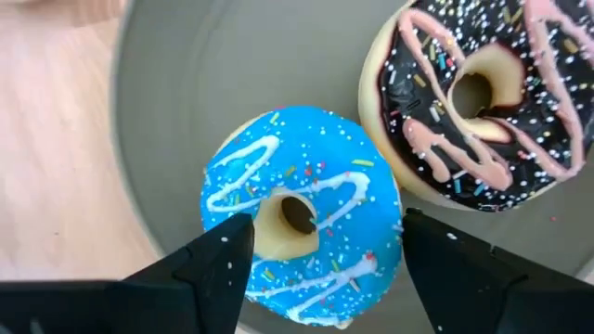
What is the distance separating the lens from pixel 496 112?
0.10 meters

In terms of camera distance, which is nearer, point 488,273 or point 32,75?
point 488,273

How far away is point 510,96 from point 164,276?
0.375ft

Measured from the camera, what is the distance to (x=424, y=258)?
0.289ft

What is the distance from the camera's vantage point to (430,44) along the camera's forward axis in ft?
0.31

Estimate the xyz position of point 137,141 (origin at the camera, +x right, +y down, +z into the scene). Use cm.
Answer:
(-7.4, -1.3, 13.9)

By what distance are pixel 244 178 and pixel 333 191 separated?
0.03 meters

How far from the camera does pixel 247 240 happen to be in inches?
3.65

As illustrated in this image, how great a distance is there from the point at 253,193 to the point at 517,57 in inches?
3.73

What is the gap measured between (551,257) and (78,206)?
0.23m

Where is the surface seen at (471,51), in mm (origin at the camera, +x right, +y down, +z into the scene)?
(55, -37, 95)

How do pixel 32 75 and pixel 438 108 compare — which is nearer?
pixel 438 108

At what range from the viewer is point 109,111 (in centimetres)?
14.3

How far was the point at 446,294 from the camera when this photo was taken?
0.08 metres

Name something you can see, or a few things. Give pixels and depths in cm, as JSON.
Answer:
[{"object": "chocolate-sprinkled donut", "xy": [478, 96], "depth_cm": 11.3}, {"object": "blue donut", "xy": [299, 218], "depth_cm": 11.9}]

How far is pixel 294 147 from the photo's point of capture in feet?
0.32

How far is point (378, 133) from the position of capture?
105 millimetres

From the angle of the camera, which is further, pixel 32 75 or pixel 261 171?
pixel 32 75
